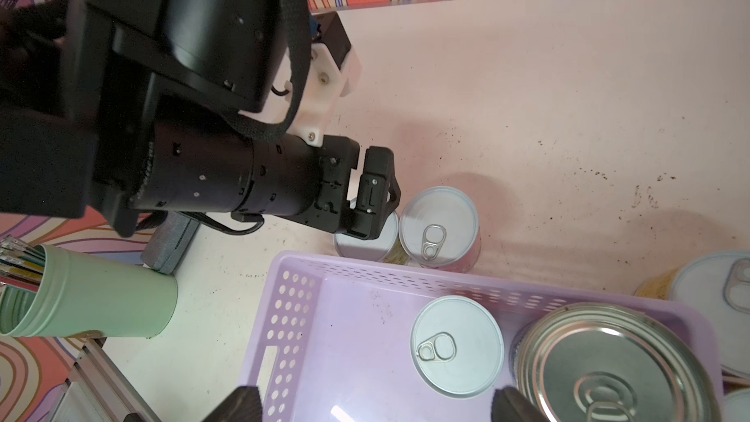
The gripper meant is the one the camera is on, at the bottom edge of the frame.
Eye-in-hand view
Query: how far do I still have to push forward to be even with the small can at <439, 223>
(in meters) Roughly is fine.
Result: 0.19
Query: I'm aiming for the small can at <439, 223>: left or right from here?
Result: right
